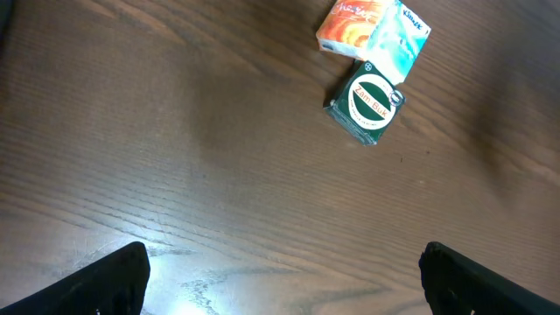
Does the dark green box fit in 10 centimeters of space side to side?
Yes.
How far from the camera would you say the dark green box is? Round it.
29 centimeters.
